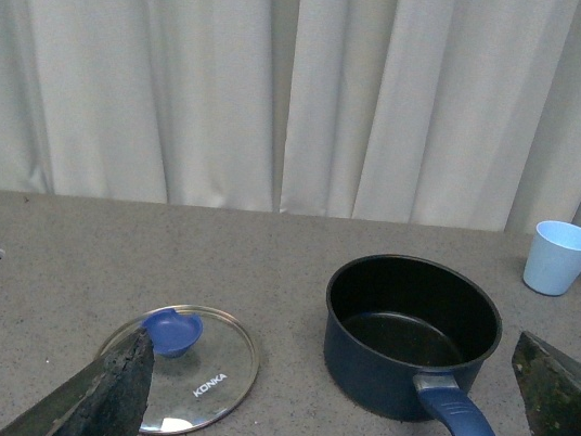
Exercise: find the lateral displacement from the fingertips to the pot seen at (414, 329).
[1] left by 13.6 centimetres
[2] right by 13.6 centimetres
[2] right by 13.6 centimetres
Which way, and how far, should the hand shift sideways to be centered on the lid seen at (199, 385)?
[1] left by 9.9 centimetres
[2] right by 9.9 centimetres
[1] left by 9.9 centimetres
How far does the hand need to go straight ahead to be even with the lid seen at (199, 385)?
[1] 11.4 centimetres
[2] 23.3 centimetres
[2] 23.3 centimetres
Compute the distance along the gripper's forward axis from the finger tips to the pot.
[1] 14.9 centimetres
[2] 22.0 centimetres
[3] 32.4 centimetres
[4] 10.1 centimetres
[3] 32.4 centimetres
